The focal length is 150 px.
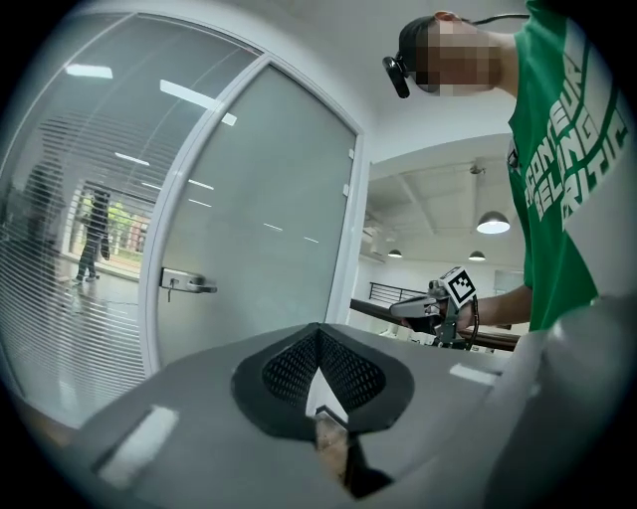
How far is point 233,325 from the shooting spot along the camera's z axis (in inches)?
22.54

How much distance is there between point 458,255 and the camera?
13.712 feet

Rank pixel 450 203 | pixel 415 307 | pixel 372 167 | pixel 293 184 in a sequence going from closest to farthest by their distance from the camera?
pixel 415 307, pixel 293 184, pixel 372 167, pixel 450 203

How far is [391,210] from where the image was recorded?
411.9 centimetres

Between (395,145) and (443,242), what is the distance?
5.458 m

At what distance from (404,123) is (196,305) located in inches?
73.85

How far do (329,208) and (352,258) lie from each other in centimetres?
35.2

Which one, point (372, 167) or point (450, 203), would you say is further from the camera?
point (450, 203)

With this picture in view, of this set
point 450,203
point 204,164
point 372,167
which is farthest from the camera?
point 450,203

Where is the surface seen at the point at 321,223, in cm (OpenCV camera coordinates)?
(2.0, -15.7, 85.2)

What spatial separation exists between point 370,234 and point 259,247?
3.858 m

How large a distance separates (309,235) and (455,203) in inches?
168.47

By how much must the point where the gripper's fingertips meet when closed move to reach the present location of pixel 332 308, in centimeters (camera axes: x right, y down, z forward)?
(8.1, 31.0, 78.3)

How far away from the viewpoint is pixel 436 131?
0.743m

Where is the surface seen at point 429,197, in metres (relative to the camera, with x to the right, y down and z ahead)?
(2.779, -1.334, 3.140)

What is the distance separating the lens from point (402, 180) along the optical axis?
2653 millimetres

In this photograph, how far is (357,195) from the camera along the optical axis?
3.206ft

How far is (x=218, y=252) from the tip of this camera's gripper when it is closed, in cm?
59.1

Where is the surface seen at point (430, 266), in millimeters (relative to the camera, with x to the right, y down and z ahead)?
(4281, 636, 4943)

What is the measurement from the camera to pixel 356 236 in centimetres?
97.0

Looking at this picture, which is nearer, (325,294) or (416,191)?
(325,294)

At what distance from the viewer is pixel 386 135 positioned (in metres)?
1.077

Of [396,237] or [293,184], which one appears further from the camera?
[396,237]

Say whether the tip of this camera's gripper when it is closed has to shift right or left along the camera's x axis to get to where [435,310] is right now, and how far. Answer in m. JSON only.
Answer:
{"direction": "right", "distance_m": 0.273}

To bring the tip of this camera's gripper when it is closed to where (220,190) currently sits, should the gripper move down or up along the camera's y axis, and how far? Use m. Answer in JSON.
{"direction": "up", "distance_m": 0.295}

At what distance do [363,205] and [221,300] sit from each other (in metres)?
1.017

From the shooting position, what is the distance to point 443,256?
4.547 metres
